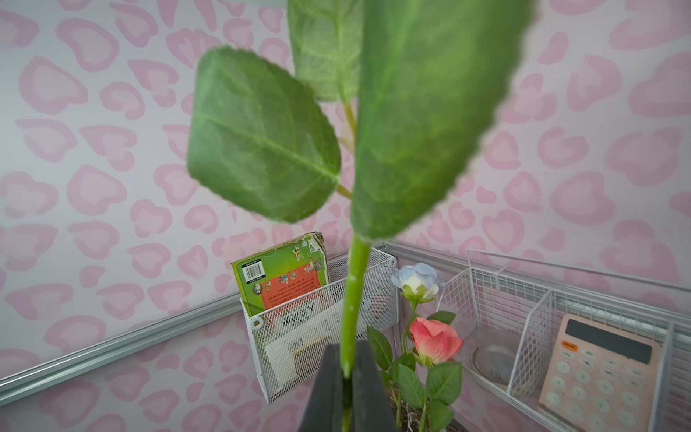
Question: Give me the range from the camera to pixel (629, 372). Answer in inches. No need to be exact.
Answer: 12 inches

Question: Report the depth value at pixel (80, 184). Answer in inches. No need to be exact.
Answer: 15 inches

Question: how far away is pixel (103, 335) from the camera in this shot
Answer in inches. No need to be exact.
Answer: 17 inches

